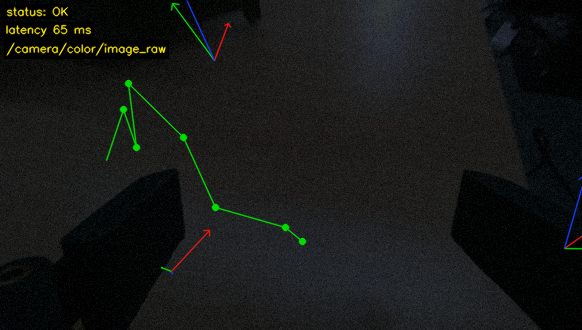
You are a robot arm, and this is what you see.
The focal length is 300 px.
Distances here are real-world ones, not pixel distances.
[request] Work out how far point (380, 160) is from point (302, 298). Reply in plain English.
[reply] ~91 mm
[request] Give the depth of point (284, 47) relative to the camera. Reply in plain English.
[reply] Estimated at 247 mm.
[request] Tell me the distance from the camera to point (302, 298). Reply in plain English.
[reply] The camera is 132 mm from point (302, 298).
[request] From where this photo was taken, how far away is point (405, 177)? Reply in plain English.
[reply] Its depth is about 170 mm.
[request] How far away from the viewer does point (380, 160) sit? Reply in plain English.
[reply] Estimated at 177 mm.
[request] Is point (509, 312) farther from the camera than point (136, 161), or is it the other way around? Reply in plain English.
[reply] Point (136, 161) is farther.
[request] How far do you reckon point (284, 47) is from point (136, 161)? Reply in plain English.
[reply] Roughly 146 mm.
